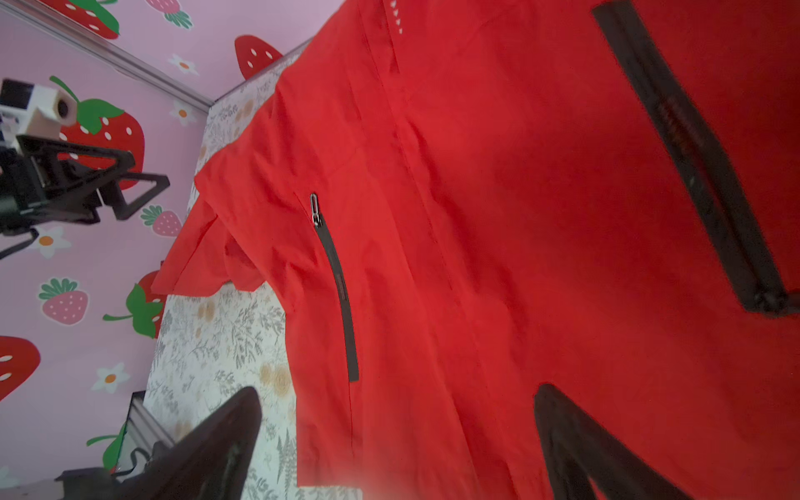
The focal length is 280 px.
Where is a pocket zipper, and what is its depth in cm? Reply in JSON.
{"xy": [318, 219], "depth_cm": 33.7}
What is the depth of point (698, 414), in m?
0.150
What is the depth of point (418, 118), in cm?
21.4
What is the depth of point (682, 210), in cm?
14.9
